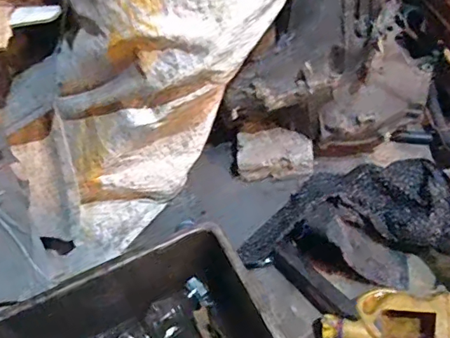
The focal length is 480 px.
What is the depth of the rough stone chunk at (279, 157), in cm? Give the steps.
Endpoints: (234, 157), (313, 150)
Actual size: about 17.5 cm
Apparent size = sqrt((313 - 234)^2 + (157 - 150)^2) = 79 px
Depth = focal length * actual size / apparent size = 480 * 17.5 / 79 = 106.3 cm
